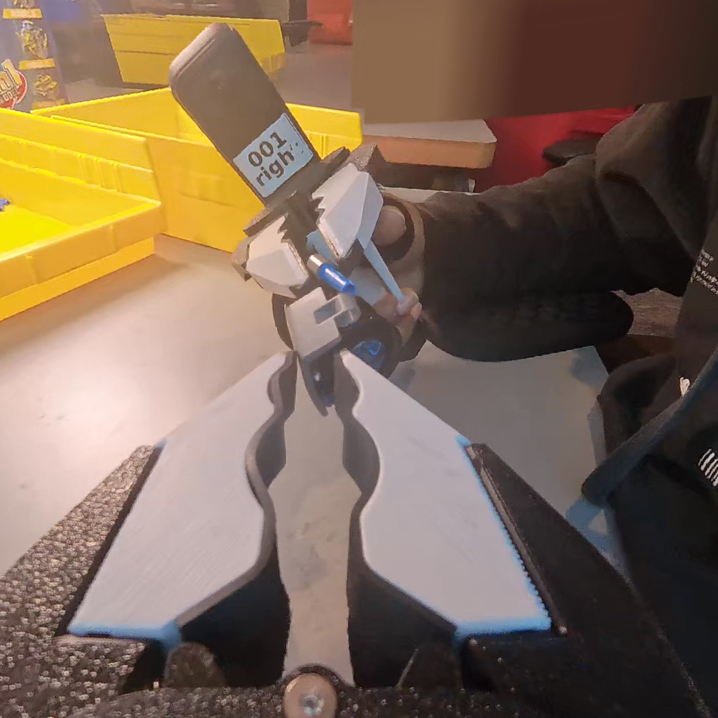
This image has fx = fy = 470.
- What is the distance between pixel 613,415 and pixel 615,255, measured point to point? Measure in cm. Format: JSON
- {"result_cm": 14}
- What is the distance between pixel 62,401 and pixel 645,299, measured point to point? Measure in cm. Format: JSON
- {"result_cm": 49}
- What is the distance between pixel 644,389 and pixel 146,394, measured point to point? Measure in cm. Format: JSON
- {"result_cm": 32}
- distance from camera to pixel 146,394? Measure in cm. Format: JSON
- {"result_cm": 30}
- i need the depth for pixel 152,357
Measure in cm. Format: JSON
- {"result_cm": 33}
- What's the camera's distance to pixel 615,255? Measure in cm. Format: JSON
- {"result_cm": 38}
